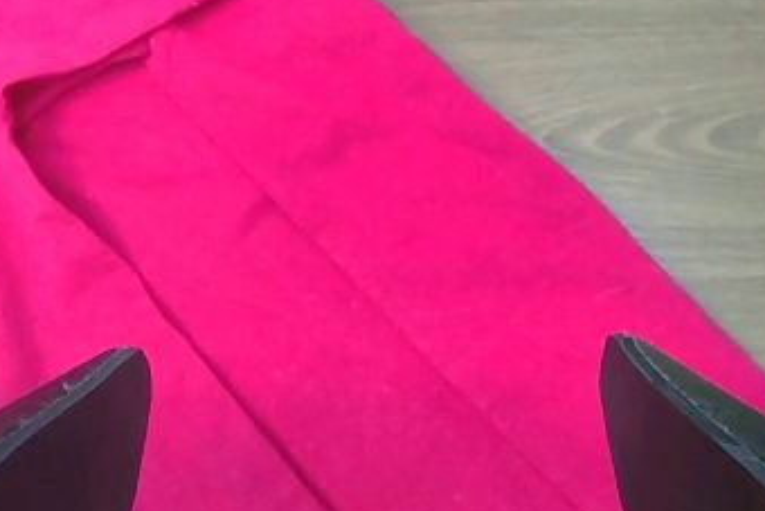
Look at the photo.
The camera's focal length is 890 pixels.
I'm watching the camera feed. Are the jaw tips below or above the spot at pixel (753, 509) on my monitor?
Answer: The jaw tips appear above the spot at pixel (753, 509) in the image.
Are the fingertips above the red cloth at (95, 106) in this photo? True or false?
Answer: False.
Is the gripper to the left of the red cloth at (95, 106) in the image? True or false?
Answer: false
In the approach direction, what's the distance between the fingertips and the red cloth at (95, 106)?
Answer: Estimated 21 cm.
